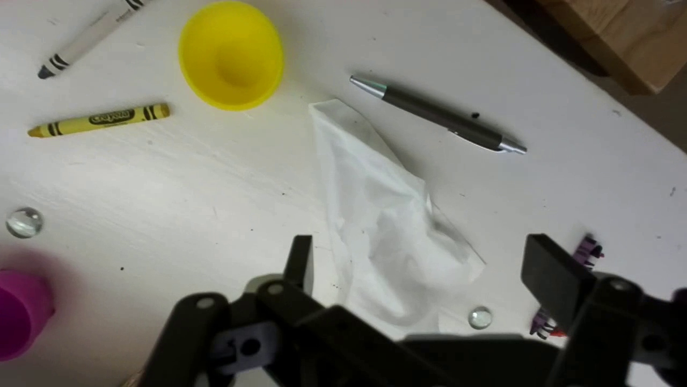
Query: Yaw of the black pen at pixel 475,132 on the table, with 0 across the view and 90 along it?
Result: 24 deg
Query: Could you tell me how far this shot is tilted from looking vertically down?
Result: 15 deg
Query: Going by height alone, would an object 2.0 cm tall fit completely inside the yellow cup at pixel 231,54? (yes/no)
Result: yes
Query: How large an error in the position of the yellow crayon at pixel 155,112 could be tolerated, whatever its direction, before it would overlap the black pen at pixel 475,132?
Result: 12.1 cm
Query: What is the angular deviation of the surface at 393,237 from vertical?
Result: 87 deg
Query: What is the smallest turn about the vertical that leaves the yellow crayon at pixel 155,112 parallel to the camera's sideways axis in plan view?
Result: 10 deg
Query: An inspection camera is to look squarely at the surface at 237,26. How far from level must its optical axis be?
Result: 35 deg
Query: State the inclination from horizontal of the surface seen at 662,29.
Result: 1 deg
